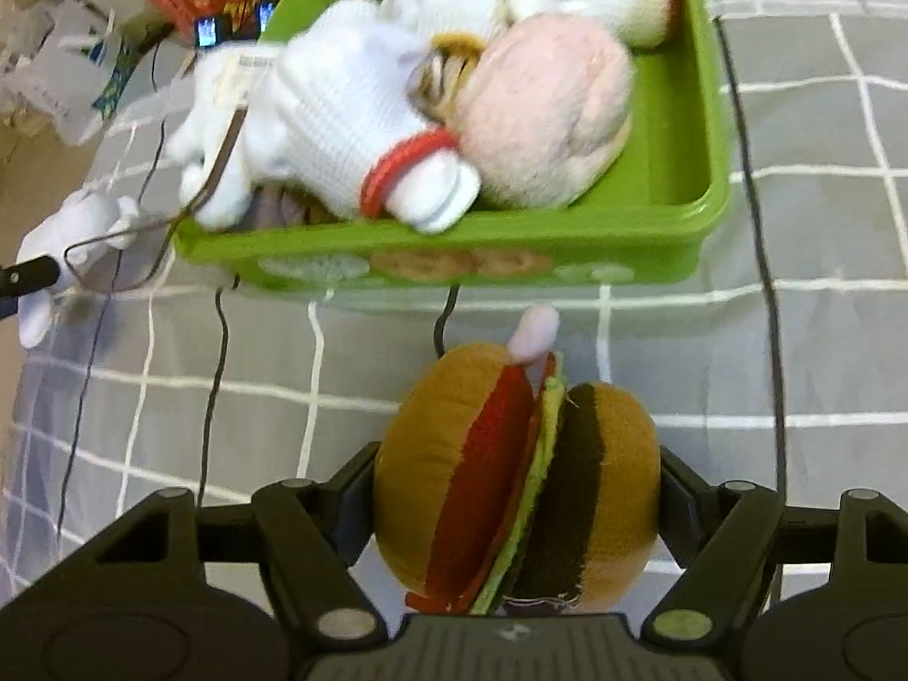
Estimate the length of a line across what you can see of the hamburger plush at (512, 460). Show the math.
Real span ≈ 5.8 cm
Edges: (375, 463), (659, 457)
Span in the image = √((659 - 375)² + (463 - 457)²) = 284 px
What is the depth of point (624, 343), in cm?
23.4
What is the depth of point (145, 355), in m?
0.31
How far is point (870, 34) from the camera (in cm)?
24.7
